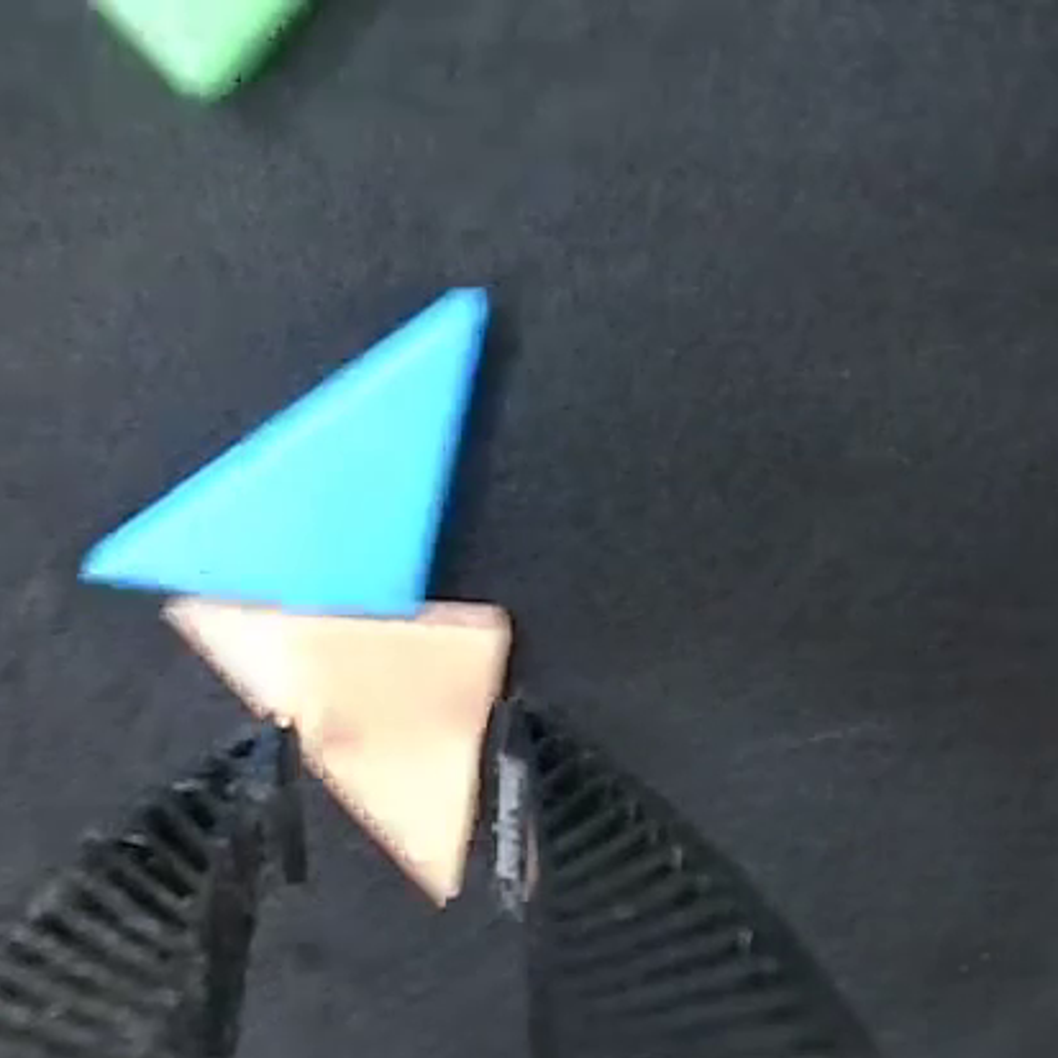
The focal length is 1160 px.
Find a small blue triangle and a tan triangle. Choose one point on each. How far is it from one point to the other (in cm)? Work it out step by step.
Small blue triangle: pixel (316, 513), depth ≈ 11.8 cm
Tan triangle: pixel (385, 698), depth ≈ 12.9 cm
Gap in the image plane ≈ 2.1 cm
Depth gap = 12.9 - 11.8 = 1.1 cm
Distance = sqrt(gap in the image plane^2 + depth gap^2) = sqrt(2.1^2 + 1.1^2) = 2.4 cm
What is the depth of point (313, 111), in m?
0.11
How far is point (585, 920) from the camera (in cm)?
9.7
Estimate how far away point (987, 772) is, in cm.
13.9
